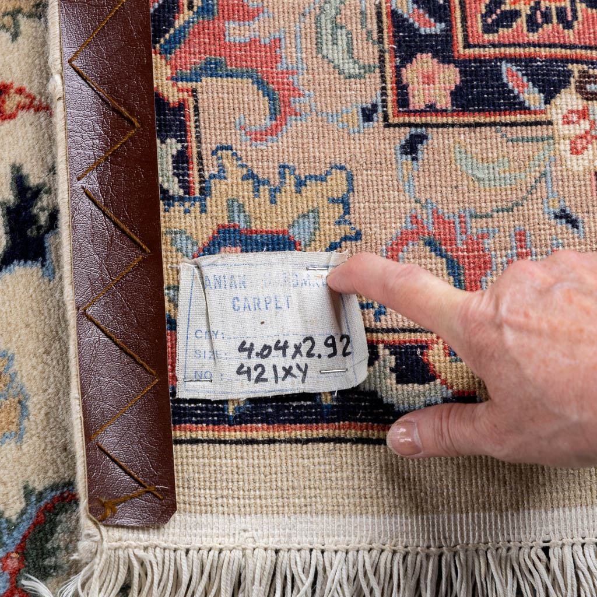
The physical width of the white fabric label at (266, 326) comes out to 3.3 inches.
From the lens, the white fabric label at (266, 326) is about 14.6 inches away.
